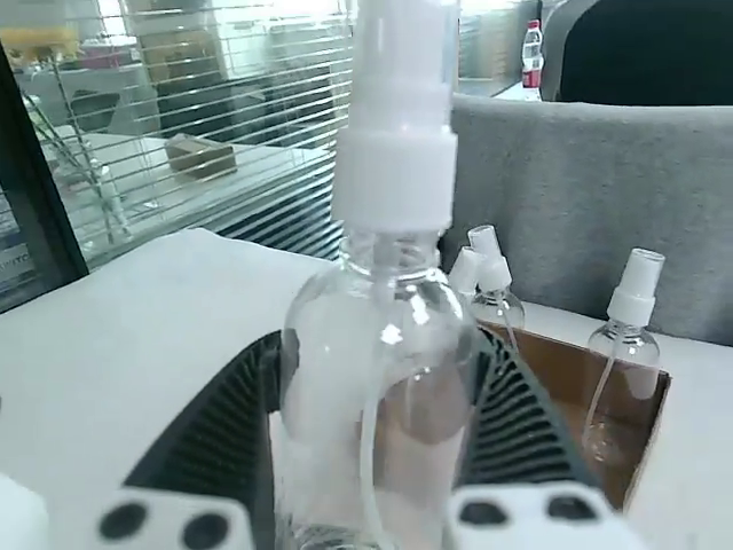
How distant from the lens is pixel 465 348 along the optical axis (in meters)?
0.117

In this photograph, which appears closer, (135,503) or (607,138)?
(135,503)

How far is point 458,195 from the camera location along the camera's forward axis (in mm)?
555

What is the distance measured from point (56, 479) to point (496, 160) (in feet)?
1.479

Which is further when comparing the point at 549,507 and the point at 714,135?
the point at 714,135

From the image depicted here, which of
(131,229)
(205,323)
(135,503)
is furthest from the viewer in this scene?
(131,229)

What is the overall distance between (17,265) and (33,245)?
0.032 meters

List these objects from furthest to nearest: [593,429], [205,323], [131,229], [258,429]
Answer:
1. [131,229]
2. [205,323]
3. [593,429]
4. [258,429]

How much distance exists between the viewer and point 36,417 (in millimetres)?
417

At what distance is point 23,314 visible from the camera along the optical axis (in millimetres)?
559

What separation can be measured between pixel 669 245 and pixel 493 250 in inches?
8.26

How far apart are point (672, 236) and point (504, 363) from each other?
1.283 ft

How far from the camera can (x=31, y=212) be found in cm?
62.5

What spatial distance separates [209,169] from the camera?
913mm

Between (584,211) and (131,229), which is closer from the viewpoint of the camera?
(584,211)

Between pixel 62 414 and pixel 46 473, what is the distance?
0.064 m

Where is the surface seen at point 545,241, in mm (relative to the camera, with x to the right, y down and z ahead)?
(165, -33, 507)

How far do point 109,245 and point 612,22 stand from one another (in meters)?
0.761

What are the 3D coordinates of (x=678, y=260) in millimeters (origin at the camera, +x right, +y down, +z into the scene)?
(254, -12, 438)

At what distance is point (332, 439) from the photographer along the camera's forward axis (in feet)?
0.380

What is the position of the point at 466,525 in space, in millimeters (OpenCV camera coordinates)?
(12, 35, 72)

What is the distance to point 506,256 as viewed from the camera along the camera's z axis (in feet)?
1.782

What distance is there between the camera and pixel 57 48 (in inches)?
26.45
